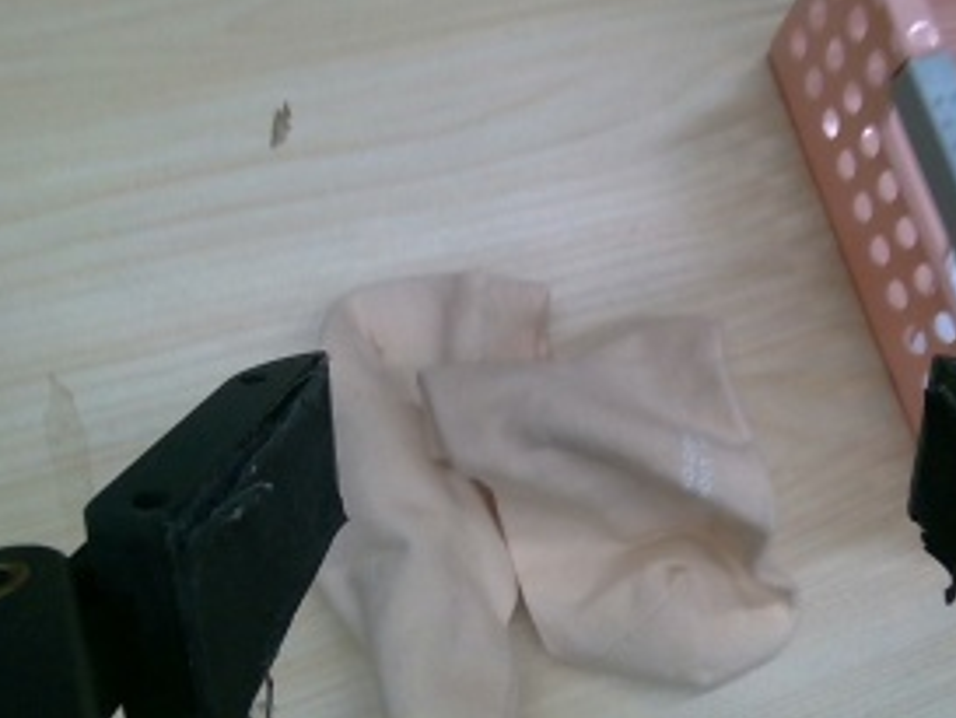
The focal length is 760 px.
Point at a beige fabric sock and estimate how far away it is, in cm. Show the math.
Position in the image: (604, 436)
Endpoints: (570, 362), (677, 681)
Apparent span = √((677 − 570)² + (681 − 362)²) = 336 px
Actual span ≈ 9.8 cm
Distance = focal length × actual span / apparent span = 760 × 9.8 / 336 = 22.2 cm
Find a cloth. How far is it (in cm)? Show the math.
Position in the image: (558, 478)
Endpoints: (455, 279), (589, 663)
Apparent span = √((589 − 455)² + (663 − 279)²) = 407 px
Actual span ≈ 12.1 cm
Distance = focal length × actual span / apparent span = 760 × 12.1 / 407 = 22.6 cm
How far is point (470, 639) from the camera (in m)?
0.21
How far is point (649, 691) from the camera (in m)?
0.23
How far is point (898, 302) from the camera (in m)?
0.24
